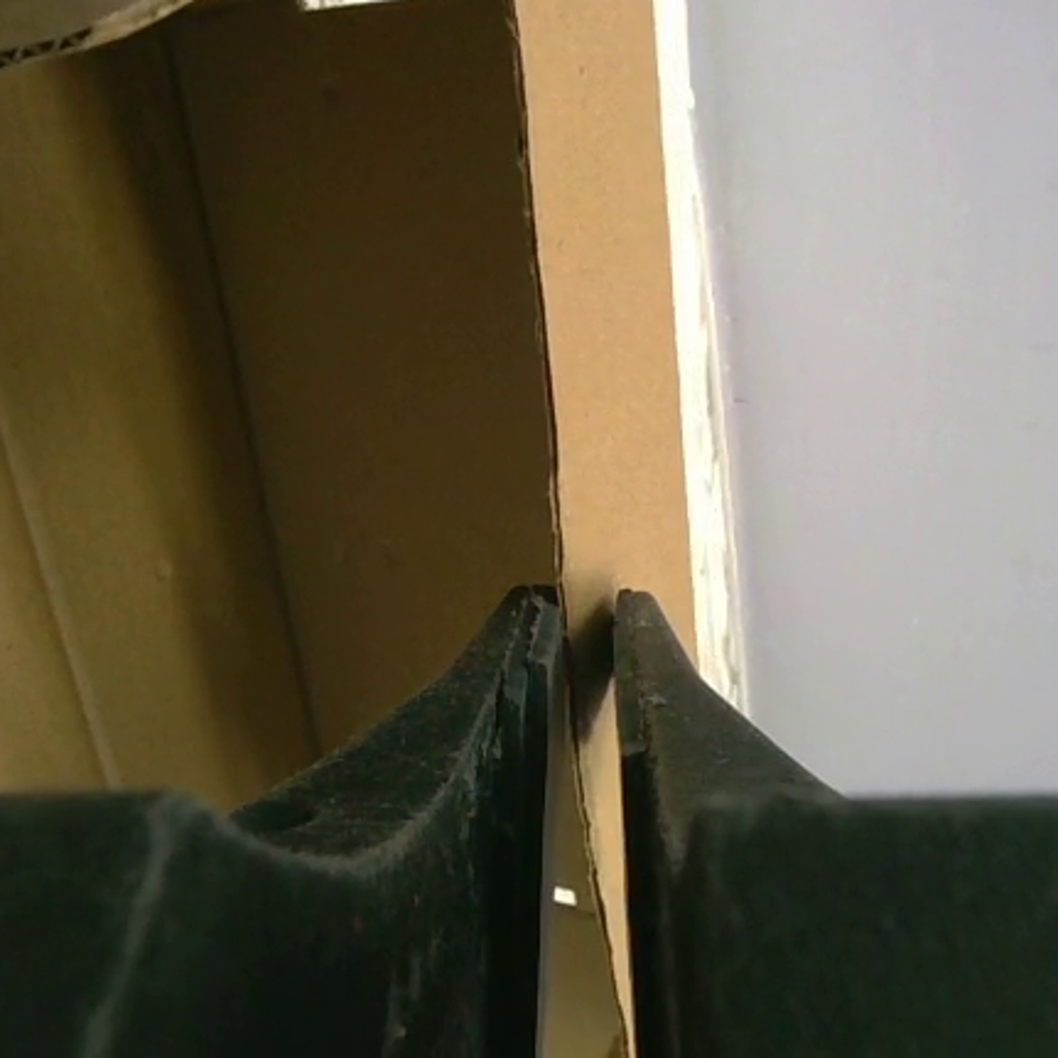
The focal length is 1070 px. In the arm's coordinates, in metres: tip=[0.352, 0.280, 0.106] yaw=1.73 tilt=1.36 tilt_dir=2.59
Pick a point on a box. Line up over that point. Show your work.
Box: pixel (131, 357)
Spot straight below the gripper: (82, 584)
Gap right in the image ≈ 0.009 m
Gap up in the image ≈ 0.039 m
Image right, in the arm's axes = (cos(yaw), sin(yaw)) = (cos(1.73), sin(1.73)) = (-0.159, 0.987)
Image up, in the arm's axes = (-sin(yaw), cos(yaw)) = (-0.987, -0.159)
Move = gap right * image right + gap up * image up = 0.009 * (-0.159, 0.987) + 0.039 * (-0.987, -0.159) = (-0.040, 0.003) m
Target = tip + move = (0.352, 0.280) + (-0.040, 0.003) = (0.312, 0.283) m
Length of the move = sqrt((-0.040)^2 + 0.003^2) = 0.040 m
Lined up already (within 0.02 m)? 0.040 >= 0.02, so no
